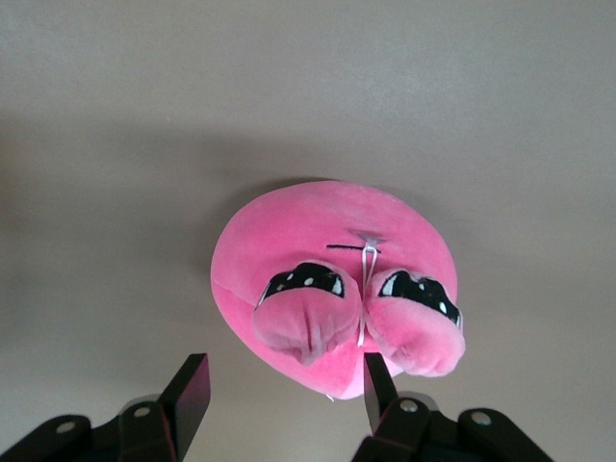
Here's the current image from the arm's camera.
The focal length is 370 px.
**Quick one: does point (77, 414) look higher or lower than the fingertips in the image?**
lower

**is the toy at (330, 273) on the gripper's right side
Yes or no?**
yes

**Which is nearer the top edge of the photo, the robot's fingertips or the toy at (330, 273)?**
the toy at (330, 273)

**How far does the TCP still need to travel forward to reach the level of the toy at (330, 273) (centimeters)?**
3.6

